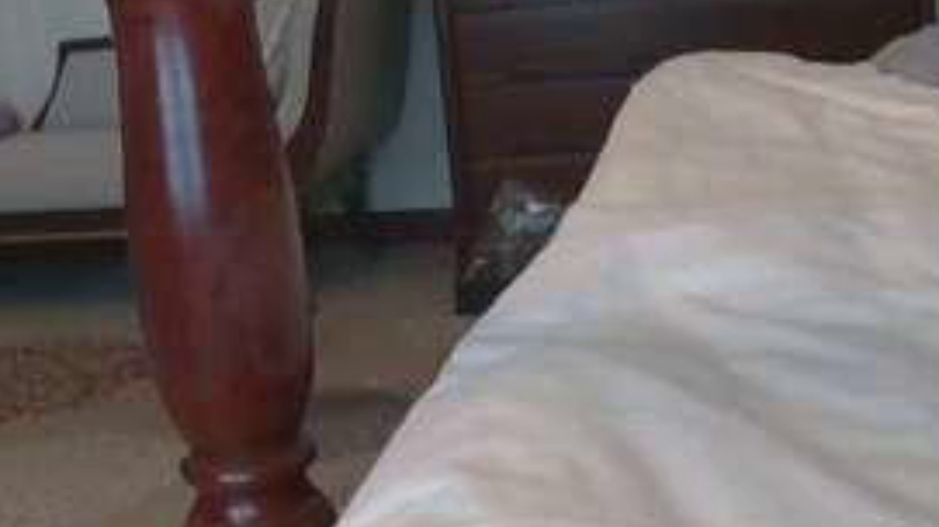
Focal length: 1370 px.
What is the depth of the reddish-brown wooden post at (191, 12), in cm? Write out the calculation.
True size ≈ 7.3 cm
Edge pixels: (112, 24), (249, 4)
Size in the image = √((249 - 112)² + (24 - 4)²) = 138 px
Depth = focal length · true size / size in the image = 1370 · 7.3 / 138 = 72.5 cm
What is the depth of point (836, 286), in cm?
69.5
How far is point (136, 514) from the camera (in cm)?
208.8
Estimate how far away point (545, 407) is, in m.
0.532
